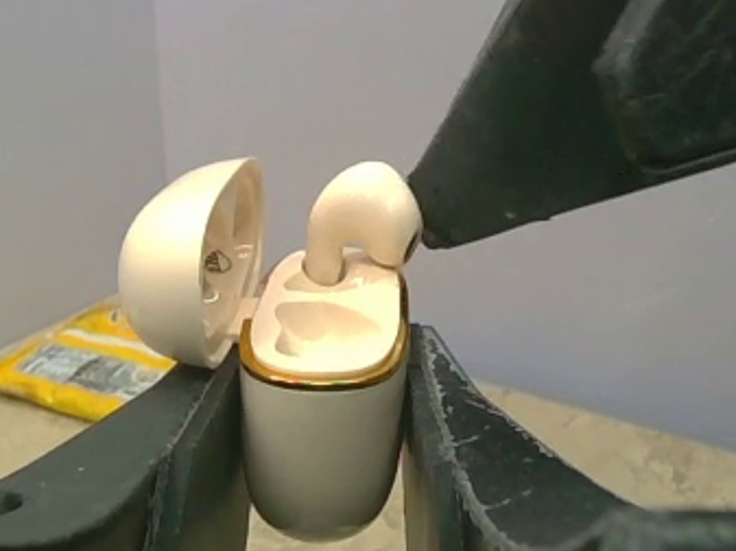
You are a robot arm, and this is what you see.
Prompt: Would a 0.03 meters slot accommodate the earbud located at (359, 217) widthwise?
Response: Yes.

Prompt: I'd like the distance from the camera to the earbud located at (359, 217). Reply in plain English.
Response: Looks like 0.134 meters.

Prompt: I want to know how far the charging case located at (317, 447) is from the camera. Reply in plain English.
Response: The charging case located at (317, 447) sits about 0.107 meters away.

